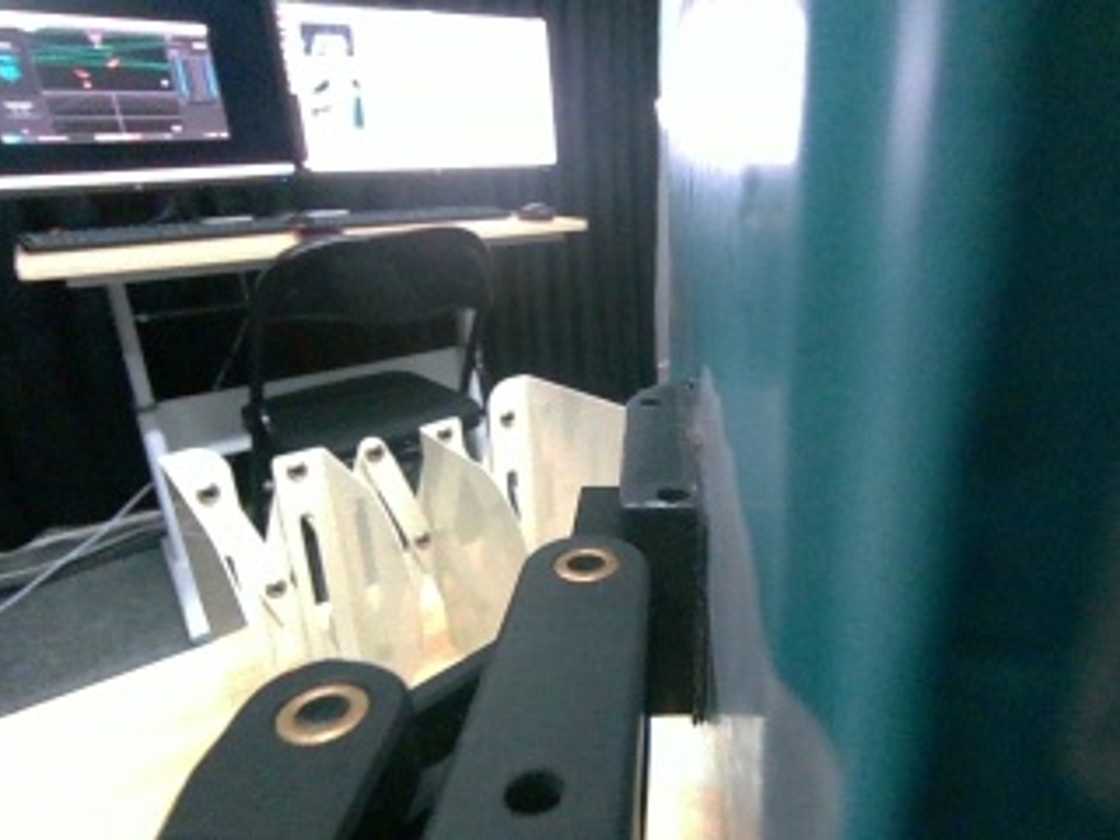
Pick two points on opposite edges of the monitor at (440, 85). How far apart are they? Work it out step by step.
Actual span: about 59.5 cm
Opposite edges: (288, 85), (551, 85)
Span in pixels = 551 - 288 = 263 px
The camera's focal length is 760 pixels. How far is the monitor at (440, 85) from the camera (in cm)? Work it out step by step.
Depth = focal length * actual span / span in pixels = 760 * 59.5 / 263 = 171.9 cm
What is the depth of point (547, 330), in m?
2.287
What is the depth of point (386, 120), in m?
1.673
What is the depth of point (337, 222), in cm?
150.1
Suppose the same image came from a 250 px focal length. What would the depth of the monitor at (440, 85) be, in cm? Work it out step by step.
Depth = focal length * actual span / span in pixels = 250 * 59.5 / 263 = 56.6 cm
